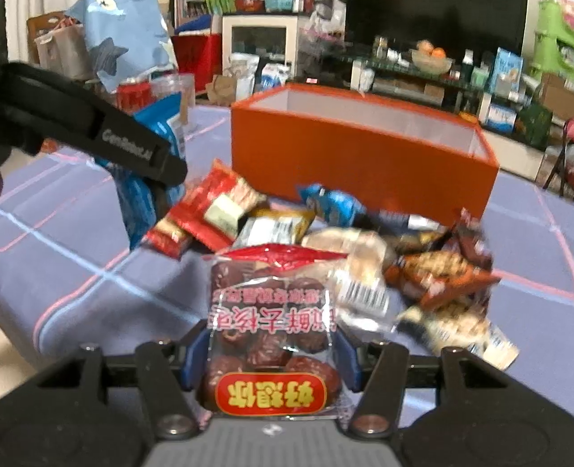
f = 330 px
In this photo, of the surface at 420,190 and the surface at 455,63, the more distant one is the surface at 455,63.
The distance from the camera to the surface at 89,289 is 0.246 m.
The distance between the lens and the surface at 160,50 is 1.306 m.
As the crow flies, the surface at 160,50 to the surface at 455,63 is 1.459 m.
